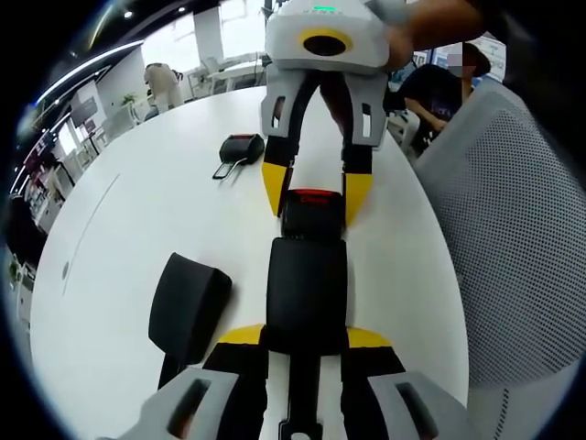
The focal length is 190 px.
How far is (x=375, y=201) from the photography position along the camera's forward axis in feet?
0.631

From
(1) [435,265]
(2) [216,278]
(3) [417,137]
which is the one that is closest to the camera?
(2) [216,278]

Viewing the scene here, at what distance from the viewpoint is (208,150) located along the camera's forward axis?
0.853 feet

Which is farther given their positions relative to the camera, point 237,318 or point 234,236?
point 234,236

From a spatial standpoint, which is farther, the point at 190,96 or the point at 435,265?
the point at 190,96

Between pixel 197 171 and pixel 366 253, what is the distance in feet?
0.774

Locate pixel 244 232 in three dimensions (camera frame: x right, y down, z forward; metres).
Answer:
(-0.054, -0.002, 0.174)

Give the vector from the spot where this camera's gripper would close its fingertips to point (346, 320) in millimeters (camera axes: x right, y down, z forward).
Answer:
(29, 5, 15)

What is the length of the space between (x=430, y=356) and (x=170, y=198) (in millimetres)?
323

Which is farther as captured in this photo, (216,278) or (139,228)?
(139,228)

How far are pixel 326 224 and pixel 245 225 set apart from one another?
0.077 metres

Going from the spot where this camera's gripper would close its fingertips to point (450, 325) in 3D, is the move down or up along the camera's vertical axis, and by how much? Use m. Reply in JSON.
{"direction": "down", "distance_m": 0.021}

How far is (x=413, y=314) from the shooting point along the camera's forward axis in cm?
12.8

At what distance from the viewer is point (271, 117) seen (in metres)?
0.136

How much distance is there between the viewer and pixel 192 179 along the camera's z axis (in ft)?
0.730

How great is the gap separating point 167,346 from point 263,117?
0.633 feet

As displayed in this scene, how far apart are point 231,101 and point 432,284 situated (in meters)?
0.580

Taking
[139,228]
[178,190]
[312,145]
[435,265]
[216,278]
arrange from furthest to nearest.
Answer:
[312,145]
[178,190]
[139,228]
[435,265]
[216,278]

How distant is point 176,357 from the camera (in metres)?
0.095

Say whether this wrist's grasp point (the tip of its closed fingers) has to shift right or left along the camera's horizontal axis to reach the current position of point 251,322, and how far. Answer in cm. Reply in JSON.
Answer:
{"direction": "left", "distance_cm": 4.1}

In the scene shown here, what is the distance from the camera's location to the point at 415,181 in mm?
212

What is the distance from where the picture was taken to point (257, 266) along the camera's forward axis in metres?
0.156

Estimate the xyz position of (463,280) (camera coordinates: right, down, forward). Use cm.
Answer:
(17.1, 4.9, 14.8)

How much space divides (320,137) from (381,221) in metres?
0.167

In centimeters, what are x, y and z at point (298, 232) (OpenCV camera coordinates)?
(-0.2, -0.2, 15.3)

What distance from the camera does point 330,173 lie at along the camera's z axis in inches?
8.51

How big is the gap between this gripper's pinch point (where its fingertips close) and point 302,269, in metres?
0.037
